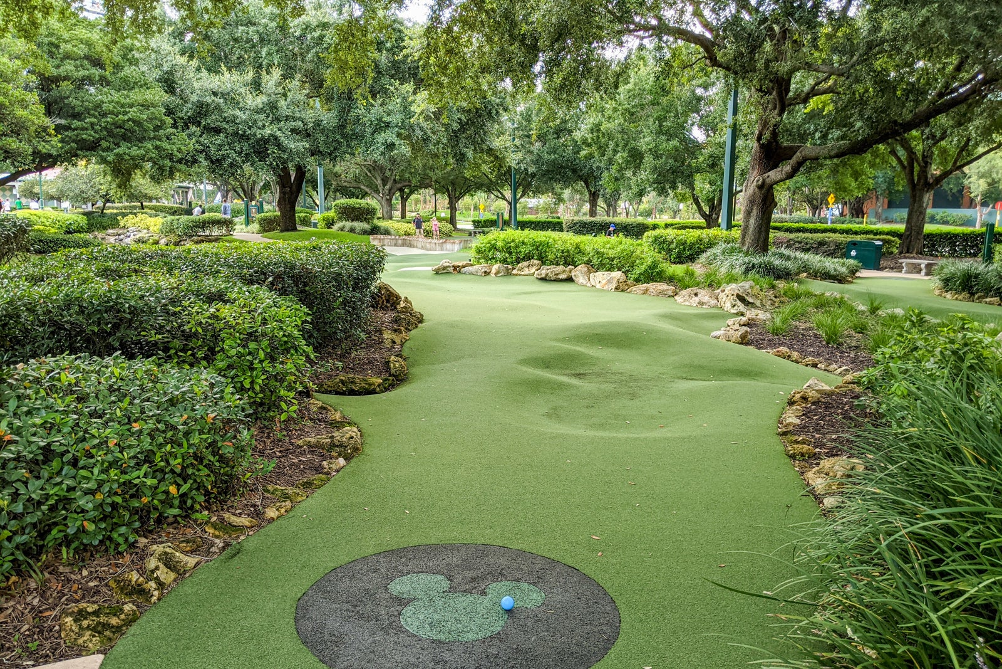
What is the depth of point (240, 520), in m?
3.87
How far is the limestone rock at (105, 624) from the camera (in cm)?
290.8
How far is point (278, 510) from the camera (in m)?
4.10
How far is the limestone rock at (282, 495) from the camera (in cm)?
430.5
